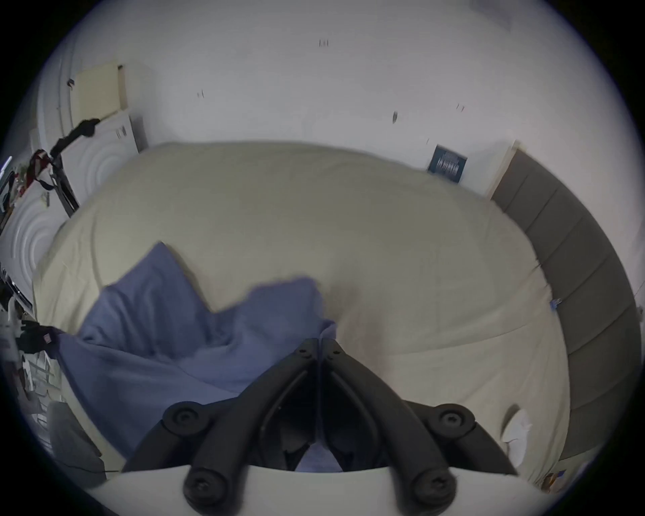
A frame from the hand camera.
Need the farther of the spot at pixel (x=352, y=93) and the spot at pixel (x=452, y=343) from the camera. The spot at pixel (x=352, y=93)
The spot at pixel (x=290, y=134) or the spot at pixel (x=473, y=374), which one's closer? The spot at pixel (x=473, y=374)
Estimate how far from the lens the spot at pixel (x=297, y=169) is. 52.3 cm
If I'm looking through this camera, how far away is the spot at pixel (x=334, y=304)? 27.0 cm
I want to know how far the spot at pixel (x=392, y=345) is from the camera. 23.6 cm
